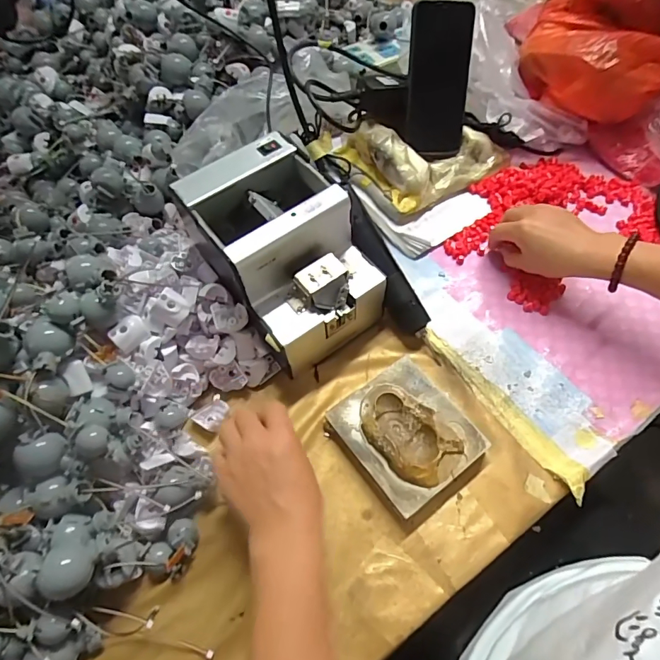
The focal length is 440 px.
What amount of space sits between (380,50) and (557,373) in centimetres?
62.0

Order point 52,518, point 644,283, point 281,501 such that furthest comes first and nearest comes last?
point 644,283 > point 52,518 > point 281,501

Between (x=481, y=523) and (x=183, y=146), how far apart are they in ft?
1.798

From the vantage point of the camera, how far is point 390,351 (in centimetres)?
47.4

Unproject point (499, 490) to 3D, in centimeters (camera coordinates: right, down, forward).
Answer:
(15.3, 14.6, 39.8)

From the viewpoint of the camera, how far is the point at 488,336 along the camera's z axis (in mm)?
474

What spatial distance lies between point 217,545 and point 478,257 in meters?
0.423

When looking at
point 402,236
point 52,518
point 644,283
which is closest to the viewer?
point 52,518

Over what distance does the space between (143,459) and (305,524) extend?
0.573 ft

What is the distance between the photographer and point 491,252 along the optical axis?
1.749 ft

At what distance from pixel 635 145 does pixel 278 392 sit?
578 millimetres

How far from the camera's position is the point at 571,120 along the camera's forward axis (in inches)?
23.26

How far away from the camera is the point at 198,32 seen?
2.165ft

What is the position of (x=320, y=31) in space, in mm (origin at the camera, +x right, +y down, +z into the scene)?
(-15, -501, 732)

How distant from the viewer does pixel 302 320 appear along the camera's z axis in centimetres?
41.1

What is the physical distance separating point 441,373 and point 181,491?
27.6 cm

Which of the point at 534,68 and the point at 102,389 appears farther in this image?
the point at 534,68

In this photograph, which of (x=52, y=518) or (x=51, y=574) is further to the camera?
(x=52, y=518)

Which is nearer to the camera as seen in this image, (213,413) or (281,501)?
(281,501)

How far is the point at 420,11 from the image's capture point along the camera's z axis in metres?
0.528

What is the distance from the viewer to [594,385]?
0.443 meters

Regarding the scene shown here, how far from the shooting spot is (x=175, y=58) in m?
0.628

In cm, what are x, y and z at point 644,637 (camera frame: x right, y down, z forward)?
(12.4, 12.1, 17.3)
